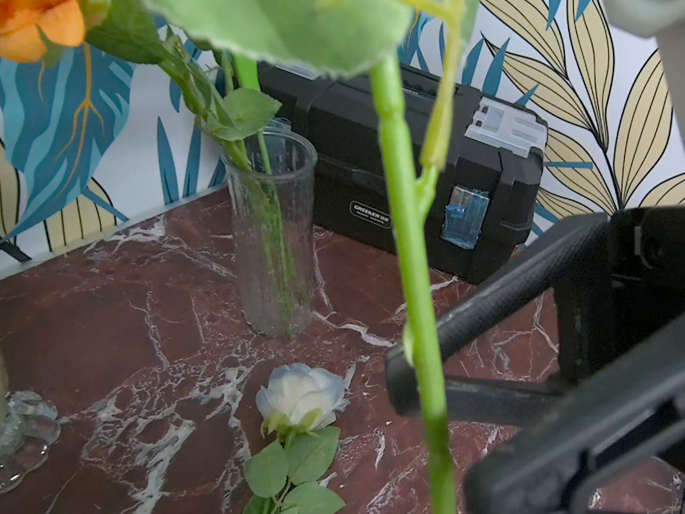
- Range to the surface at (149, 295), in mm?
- The distance between the lens and the surface at (149, 295) is 552 millimeters.
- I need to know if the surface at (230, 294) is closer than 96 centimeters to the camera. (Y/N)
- Y.
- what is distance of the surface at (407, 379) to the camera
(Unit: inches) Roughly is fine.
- Relative to the camera, the surface at (407, 379) sits at a depth of 4 inches.
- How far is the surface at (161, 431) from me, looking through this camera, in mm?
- The surface at (161, 431) has a depth from the camera of 434 millimeters.
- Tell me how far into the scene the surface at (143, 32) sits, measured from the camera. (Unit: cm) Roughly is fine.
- Looking through the camera, the surface at (143, 32) is about 29 centimeters away.
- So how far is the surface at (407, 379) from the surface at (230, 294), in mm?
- The distance from the surface at (407, 379) to the surface at (230, 294) is 475 millimeters.
